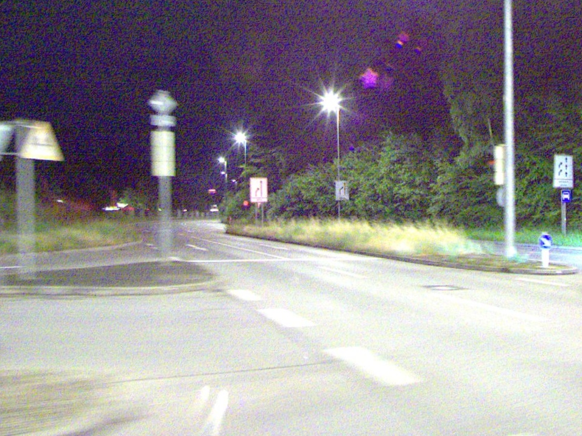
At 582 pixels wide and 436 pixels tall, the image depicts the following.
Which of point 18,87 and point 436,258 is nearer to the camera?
point 18,87

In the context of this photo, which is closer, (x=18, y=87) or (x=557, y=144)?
(x=18, y=87)

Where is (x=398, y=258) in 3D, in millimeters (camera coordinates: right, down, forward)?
(3447, 1247, 19047)

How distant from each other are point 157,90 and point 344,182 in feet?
117

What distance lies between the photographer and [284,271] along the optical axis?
14.5 m

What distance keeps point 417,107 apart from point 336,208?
12.1 meters

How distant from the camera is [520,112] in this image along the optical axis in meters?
35.6

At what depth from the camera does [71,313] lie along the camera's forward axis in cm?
881

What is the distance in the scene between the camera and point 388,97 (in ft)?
170

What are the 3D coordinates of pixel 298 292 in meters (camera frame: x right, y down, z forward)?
(0.15, 1.32, 11.05)

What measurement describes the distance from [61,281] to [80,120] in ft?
10.7

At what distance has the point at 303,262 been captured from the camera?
681 inches

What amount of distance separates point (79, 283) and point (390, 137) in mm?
37978

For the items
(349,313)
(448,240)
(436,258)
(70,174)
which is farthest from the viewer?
(70,174)

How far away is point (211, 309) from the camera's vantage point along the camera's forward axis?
9072mm

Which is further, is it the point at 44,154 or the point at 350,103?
the point at 350,103

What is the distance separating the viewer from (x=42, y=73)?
1213 cm

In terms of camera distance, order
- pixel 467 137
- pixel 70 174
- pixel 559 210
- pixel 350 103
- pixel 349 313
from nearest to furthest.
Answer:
pixel 349 313 → pixel 559 210 → pixel 467 137 → pixel 350 103 → pixel 70 174

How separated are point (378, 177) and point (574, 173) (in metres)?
17.1

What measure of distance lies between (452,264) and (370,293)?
22.6 feet

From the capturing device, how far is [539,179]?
32.8 metres

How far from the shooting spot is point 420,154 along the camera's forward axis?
146 ft

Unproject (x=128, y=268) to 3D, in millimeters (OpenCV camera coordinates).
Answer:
(-3539, 1061, 13264)
